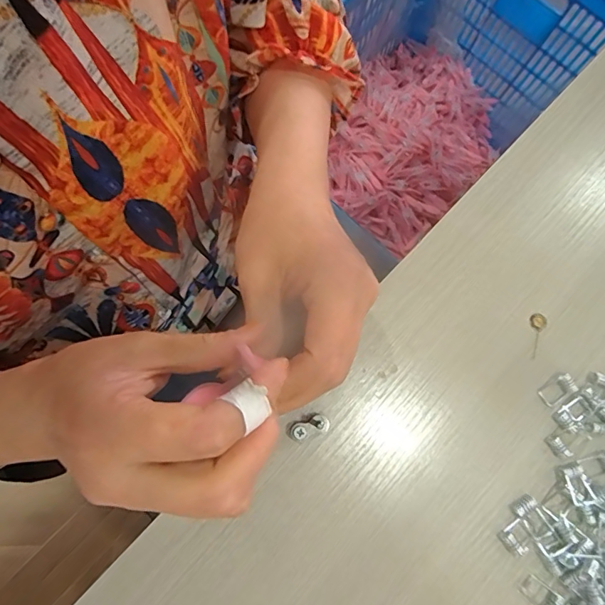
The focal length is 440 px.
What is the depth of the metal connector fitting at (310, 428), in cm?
27.4
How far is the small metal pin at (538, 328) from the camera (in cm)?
29.8
